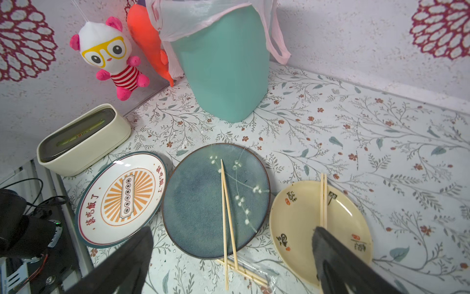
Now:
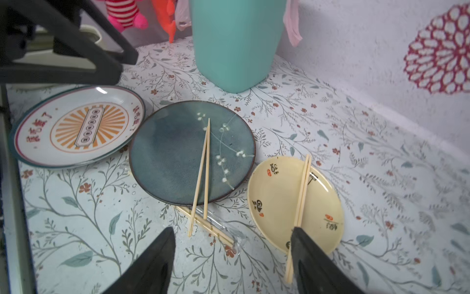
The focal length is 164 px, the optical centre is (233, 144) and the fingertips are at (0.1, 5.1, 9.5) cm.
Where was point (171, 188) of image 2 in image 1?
[203, 242]
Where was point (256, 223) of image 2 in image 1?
[283, 260]
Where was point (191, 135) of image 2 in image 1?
[209, 181]
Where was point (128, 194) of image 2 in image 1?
[170, 252]
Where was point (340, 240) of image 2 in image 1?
[372, 259]
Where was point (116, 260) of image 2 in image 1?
out of view
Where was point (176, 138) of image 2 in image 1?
[197, 188]
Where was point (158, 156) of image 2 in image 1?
[186, 211]
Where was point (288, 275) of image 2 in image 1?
out of view
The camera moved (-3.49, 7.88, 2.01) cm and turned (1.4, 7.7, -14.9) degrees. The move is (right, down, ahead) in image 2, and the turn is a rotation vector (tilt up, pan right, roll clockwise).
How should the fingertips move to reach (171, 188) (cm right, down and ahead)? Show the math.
Same point in image 1: (203, 242)
Lens distortion: small, but non-square pixels can throw off triangulation
Estimated depth ≈ 24.8 cm
Right of the camera ≈ -9.4 cm
Down from the camera ≈ 6.3 cm
From the fingertips = (right, down, depth) - fingertips = (-9.4, 6.3, 24.8) - (0.1, 5.1, 9.5) = (-9.5, 1.2, 15.3) cm
Between the fingers? no
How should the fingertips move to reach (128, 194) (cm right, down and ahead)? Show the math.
Same point in image 1: (170, 252)
Lens distortion: small, but non-square pixels can throw off triangulation
Estimated depth ≈ 25.2 cm
Right of the camera ≈ -16.0 cm
Down from the camera ≈ 7.2 cm
From the fingertips = (right, down, depth) - fingertips = (-16.0, 7.2, 25.2) - (0.1, 5.1, 9.5) = (-16.1, 2.1, 15.7) cm
Between the fingers? no
